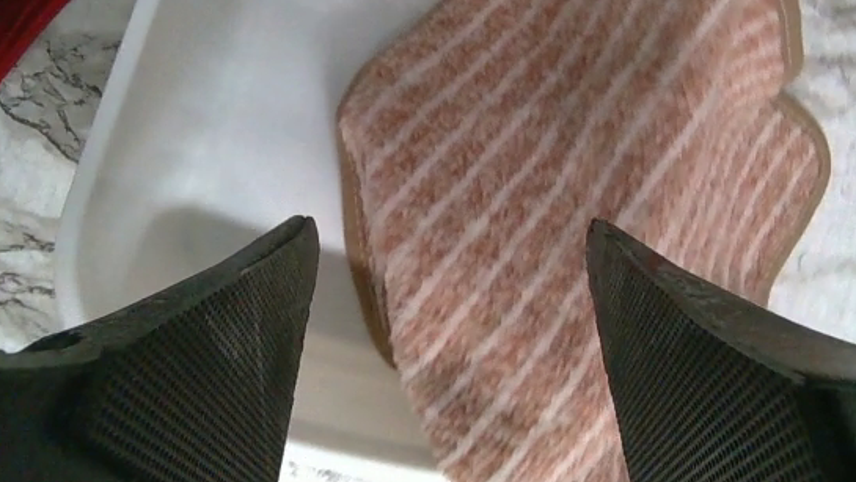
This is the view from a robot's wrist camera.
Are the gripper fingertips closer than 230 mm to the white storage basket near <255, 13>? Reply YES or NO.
YES
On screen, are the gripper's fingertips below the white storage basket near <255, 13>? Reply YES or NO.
YES
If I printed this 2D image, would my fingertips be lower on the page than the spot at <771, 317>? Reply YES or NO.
NO
